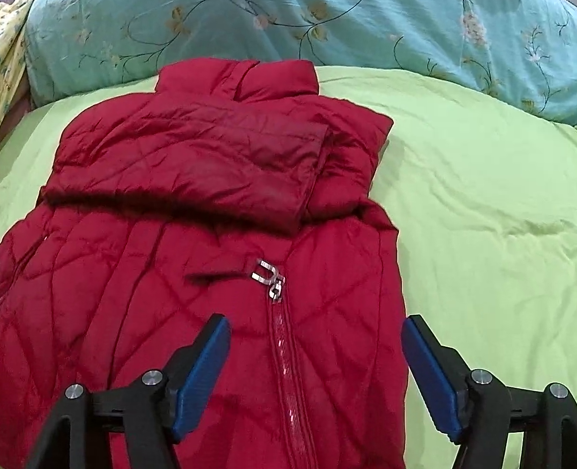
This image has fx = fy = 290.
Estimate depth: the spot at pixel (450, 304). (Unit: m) 0.207 m
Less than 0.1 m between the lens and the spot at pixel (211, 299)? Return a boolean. false
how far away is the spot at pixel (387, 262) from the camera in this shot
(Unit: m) 0.192 m
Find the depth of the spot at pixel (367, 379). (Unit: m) 0.143 m
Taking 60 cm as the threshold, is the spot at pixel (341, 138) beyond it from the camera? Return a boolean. false
